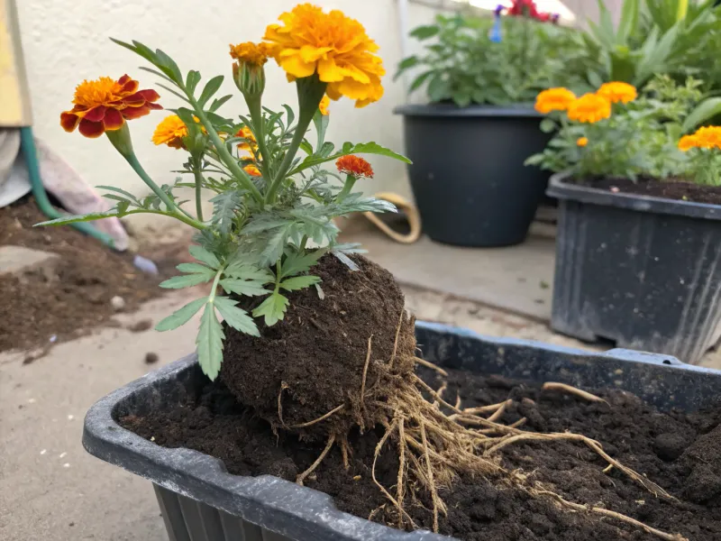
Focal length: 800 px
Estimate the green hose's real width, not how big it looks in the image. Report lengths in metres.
0.02 meters.

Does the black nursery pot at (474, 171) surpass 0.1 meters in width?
Yes.

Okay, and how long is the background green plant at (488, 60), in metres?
0.29 meters.

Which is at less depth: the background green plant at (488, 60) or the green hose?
The green hose.

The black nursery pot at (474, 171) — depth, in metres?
1.29 meters.

